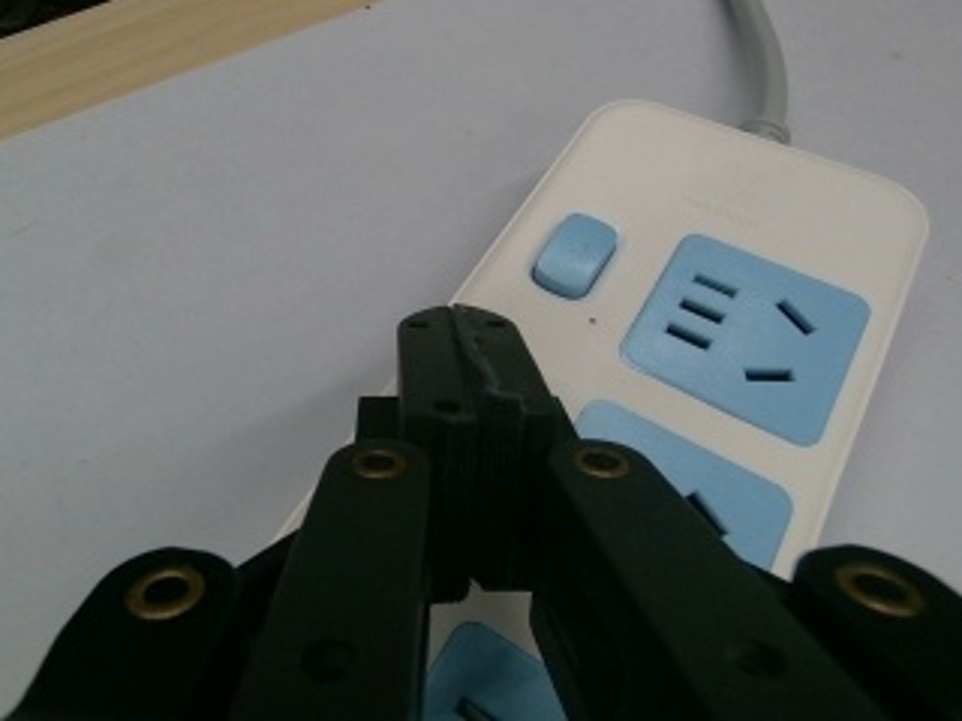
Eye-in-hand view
Do you know how wide the blue switch at (x=578, y=253) is?
12 mm
The blue switch at (x=578, y=253) — depth?
122 mm
What is the distance between the camera and the power strip at (x=735, y=301)?
116 mm
